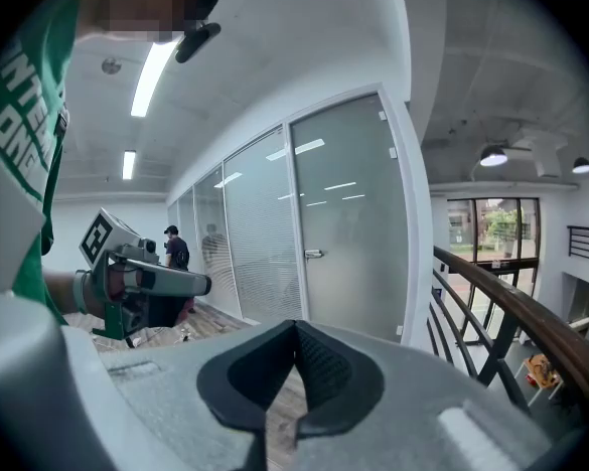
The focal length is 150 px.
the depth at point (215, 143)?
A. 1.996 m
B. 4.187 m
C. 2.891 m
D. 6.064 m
A

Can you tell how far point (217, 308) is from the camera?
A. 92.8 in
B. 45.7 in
A

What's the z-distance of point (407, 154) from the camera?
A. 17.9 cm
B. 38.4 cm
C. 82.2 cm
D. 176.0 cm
C

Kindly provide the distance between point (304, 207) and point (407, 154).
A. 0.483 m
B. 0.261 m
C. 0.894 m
C

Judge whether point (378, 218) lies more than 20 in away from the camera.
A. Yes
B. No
A

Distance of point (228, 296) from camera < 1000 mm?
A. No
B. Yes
A

